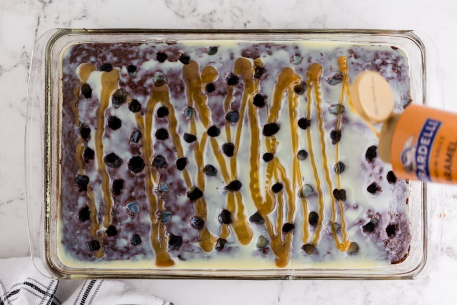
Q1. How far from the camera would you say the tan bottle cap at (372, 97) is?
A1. 46.6 centimeters

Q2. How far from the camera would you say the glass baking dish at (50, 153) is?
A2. 56.8 centimeters

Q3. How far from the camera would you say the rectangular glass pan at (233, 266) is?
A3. 56.4 centimeters

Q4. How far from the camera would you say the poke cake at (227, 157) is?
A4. 55.3 centimeters

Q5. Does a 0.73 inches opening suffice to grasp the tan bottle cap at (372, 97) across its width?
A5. No

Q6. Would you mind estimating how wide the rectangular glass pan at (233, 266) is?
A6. 22.5 centimeters

